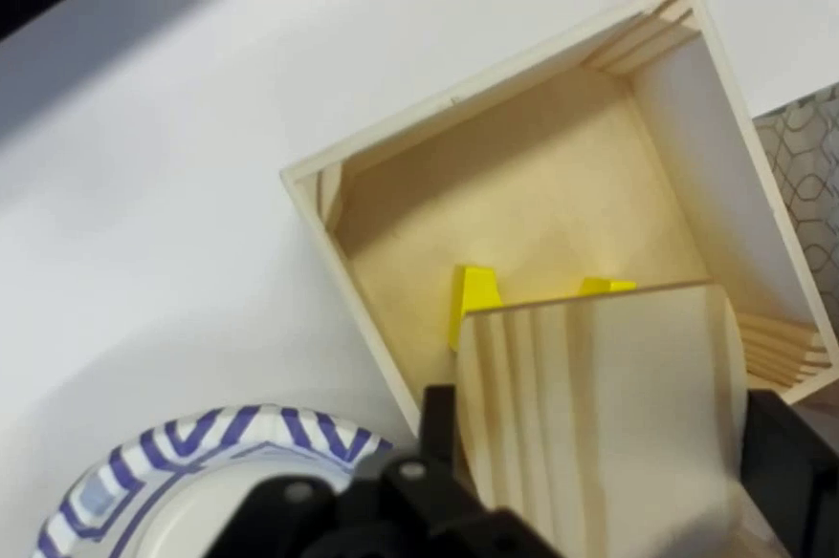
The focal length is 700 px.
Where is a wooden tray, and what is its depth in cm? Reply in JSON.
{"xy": [573, 170], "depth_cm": 25.7}
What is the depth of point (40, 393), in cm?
24.1
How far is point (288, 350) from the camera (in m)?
0.252
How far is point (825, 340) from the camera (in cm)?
22.3
